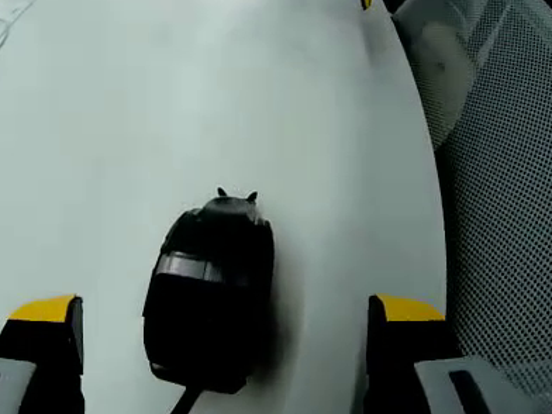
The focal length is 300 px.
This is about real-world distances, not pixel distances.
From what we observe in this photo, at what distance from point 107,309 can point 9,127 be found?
0.216 metres

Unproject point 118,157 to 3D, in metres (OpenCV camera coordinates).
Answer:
(-0.119, -0.036, 0.203)

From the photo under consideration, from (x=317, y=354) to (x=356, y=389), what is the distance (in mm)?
38

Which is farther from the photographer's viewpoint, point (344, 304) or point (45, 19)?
point (45, 19)

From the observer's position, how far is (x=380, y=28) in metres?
0.292

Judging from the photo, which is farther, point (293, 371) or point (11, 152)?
point (11, 152)

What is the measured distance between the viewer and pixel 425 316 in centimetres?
9.7

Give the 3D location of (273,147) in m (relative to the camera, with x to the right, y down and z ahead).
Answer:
(-0.001, -0.044, 0.219)

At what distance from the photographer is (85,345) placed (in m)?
0.149

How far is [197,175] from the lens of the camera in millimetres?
205

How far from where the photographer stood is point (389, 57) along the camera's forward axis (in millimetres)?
272

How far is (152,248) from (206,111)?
116mm

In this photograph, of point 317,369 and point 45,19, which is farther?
point 45,19

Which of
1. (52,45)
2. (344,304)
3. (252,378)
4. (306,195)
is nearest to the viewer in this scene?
(252,378)

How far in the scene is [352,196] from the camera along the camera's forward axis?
210mm

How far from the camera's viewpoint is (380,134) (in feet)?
0.764

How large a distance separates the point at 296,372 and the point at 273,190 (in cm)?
12.1

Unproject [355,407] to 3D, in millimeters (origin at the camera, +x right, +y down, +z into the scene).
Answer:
(54, 129, 155)

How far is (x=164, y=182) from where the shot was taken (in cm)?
20.1

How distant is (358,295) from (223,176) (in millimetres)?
122

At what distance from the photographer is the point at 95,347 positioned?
15.0 centimetres

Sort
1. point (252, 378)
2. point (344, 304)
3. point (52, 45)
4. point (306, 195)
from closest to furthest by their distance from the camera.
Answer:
point (252, 378) → point (344, 304) → point (306, 195) → point (52, 45)

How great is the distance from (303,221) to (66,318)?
0.152 meters
